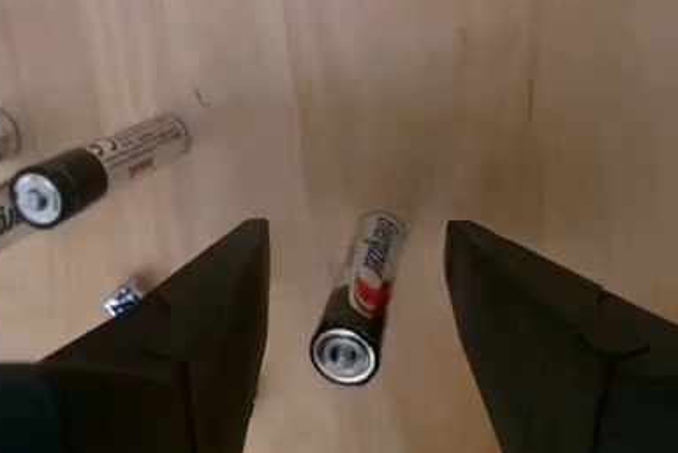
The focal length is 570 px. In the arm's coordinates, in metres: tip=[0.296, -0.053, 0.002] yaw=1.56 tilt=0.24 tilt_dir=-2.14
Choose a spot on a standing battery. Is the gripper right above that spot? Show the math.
Standing battery: pixel (356, 302)
Where the gripper would land: (369, 248)
Error right in the image: about 0.001 m
Error up in the image: about 0.001 m
Image right, in the arm's axes = (cos(yaw), sin(yaw)) = (cos(1.56), sin(1.56)) = (0.011, 1.000)
Image up, in the arm's axes = (-sin(yaw), cos(yaw)) = (-1.000, 0.011)
Move = error right * image right + error up * image up = 0.001 * (0.011, 1.000) + 0.001 * (-1.000, 0.011) = (-0.001, 0.001) m
New position = tip + move = (0.296, -0.053) + (-0.001, 0.001) = (0.295, -0.052) m
Length of the move = sqrt((-0.001)^2 + 0.001^2) = 0.001 m
Lined up (within 0.02 m)? 0.001 < 0.02, so yes
